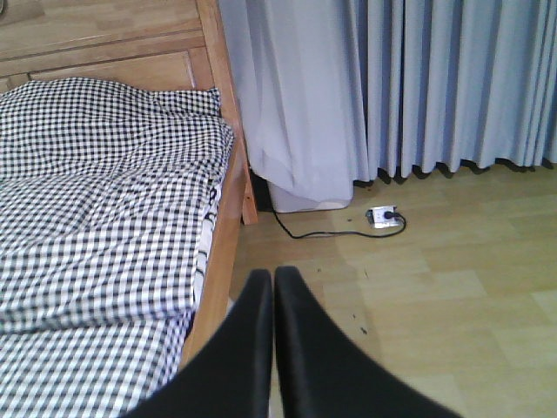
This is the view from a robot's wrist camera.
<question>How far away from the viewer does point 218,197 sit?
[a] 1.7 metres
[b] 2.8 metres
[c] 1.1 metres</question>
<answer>[c]</answer>
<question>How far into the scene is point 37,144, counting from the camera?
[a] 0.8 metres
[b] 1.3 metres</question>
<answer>[b]</answer>
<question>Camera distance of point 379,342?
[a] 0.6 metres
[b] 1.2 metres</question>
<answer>[b]</answer>
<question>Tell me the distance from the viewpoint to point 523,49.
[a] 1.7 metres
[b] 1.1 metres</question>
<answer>[a]</answer>
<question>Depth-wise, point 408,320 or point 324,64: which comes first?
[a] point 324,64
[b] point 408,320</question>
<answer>[b]</answer>
